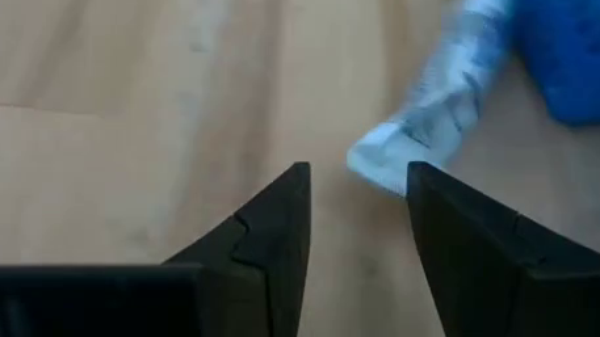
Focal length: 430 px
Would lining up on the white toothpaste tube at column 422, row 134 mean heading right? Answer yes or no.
yes

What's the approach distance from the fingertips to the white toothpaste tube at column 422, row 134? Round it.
2 cm

